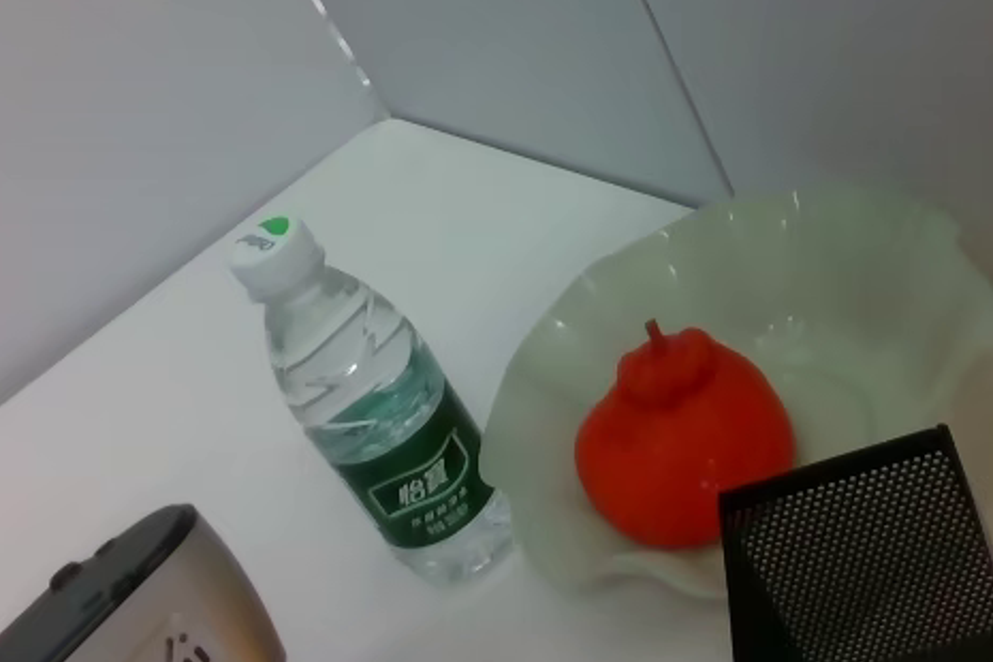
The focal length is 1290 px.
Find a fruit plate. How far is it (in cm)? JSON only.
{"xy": [880, 278], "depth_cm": 55.4}
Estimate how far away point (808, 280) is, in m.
0.583
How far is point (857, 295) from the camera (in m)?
0.565
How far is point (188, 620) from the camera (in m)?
0.204
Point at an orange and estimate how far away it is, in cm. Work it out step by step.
Location: (682, 438)
Edges: (628, 536), (742, 356)
Size in pixels = √((742 − 628)² + (536 − 356)²) = 213 px
Physical size ≈ 8.4 cm
Distance from the camera = focal length × physical size / size in pixels = 1290 × 8.4 / 213 = 50.9 cm
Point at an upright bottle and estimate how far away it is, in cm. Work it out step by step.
Location: (376, 426)
Edges: (309, 440), (432, 355)
Size in pixels = √((432 − 309)² + (440 − 355)²) = 150 px
Physical size ≈ 5.8 cm
Distance from the camera = focal length × physical size / size in pixels = 1290 × 5.8 / 150 = 49.9 cm
